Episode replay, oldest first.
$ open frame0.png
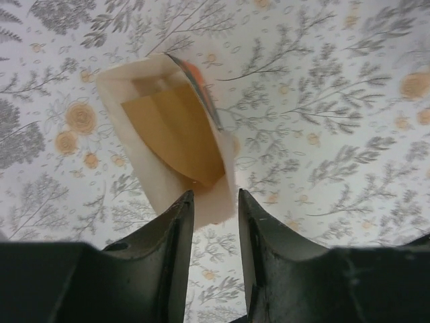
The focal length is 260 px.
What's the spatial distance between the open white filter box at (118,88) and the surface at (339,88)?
approx 23 cm
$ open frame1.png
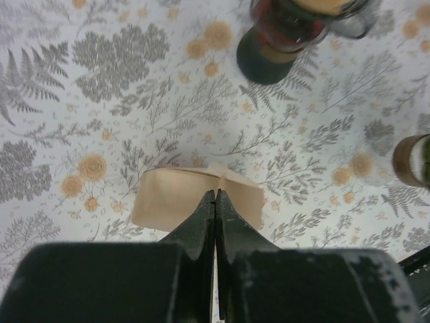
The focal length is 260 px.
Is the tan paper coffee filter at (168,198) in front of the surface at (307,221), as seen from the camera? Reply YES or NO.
YES.
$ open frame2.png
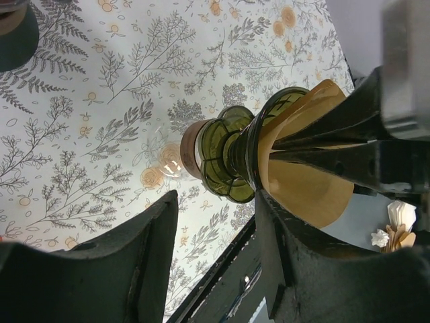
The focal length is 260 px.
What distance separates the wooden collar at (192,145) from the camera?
The camera is 26 cm from the wooden collar at (192,145).
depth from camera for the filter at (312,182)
Estimated at 23 cm.
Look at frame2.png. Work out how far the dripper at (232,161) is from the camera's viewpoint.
About 24 cm.
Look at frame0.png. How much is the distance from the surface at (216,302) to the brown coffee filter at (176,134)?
approx 27 cm
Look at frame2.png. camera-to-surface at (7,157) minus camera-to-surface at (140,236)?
18 cm, approximately.
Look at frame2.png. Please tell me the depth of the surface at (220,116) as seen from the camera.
The surface at (220,116) sits about 26 cm away.
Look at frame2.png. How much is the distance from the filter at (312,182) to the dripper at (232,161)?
Straight line: 7 cm.
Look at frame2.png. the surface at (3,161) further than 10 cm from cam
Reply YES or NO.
YES.
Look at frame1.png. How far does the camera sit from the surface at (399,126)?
44 cm.
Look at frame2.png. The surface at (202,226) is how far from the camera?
It's about 41 cm away.
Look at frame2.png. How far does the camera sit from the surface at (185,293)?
39 cm from the camera.
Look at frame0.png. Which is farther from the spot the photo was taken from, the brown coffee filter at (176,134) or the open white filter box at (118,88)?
Looks like the brown coffee filter.
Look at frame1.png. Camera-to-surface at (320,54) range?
The camera is 43 cm from the surface at (320,54).
